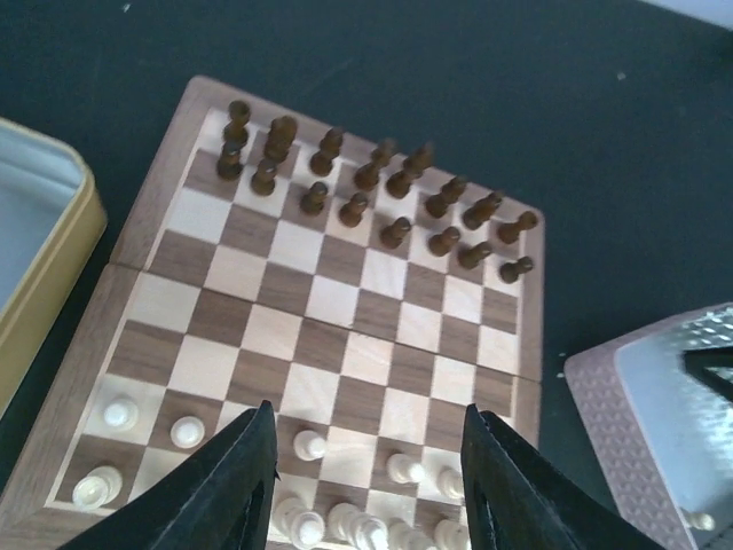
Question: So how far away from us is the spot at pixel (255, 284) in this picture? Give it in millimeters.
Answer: approx. 269 mm

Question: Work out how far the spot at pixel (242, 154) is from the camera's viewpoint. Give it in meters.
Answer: approx. 0.293 m

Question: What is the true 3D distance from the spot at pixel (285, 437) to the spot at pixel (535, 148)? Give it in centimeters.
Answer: approx. 34.9 cm

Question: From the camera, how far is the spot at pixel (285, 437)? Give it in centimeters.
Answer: approx. 24.9 cm

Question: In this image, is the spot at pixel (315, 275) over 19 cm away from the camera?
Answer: yes

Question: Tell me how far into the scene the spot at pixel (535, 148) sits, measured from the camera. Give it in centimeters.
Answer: approx. 43.1 cm

